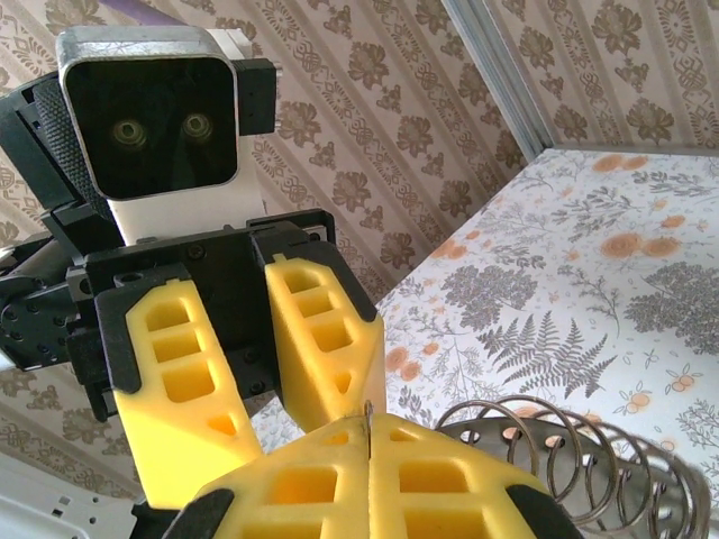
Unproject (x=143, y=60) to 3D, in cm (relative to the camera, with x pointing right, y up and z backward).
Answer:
(-5.8, 5.5, -11.4)

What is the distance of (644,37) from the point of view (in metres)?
0.514

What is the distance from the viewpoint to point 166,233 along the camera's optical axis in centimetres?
15.5

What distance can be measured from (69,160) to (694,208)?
1.834 feet

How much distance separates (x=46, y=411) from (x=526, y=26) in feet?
3.047

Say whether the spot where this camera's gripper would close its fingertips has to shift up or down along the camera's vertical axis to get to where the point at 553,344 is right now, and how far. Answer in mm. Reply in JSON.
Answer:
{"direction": "down", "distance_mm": 42}

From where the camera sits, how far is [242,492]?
2.45 inches

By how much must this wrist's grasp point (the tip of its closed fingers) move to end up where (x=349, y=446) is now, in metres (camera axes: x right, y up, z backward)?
(-0.003, 0.005, 0.018)

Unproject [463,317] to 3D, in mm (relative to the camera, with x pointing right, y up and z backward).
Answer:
(131, -62, -571)

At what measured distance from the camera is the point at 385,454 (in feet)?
0.237

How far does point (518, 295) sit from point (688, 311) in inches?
7.05

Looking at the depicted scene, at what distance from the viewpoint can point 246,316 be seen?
16.3cm

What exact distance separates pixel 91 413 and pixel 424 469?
2.561ft

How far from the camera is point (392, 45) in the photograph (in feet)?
2.236

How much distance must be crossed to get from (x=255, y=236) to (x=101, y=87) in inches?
2.43

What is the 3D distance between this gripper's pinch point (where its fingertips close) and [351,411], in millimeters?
11

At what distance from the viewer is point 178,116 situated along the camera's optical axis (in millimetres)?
129

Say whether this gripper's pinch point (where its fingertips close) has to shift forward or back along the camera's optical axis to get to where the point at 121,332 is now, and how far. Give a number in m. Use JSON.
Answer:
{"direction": "forward", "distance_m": 0.019}

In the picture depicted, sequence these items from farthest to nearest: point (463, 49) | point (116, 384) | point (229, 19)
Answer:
point (463, 49) > point (229, 19) > point (116, 384)

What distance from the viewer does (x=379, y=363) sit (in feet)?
0.401

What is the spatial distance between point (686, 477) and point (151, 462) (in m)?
0.340

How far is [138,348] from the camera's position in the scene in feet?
0.358

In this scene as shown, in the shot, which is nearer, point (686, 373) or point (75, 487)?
point (686, 373)

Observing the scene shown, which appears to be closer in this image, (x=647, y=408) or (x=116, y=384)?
(x=116, y=384)

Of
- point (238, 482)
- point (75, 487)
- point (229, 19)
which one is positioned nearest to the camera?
point (238, 482)

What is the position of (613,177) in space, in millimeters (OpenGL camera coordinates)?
(338, 123, -586)

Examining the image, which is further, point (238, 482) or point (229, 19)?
point (229, 19)
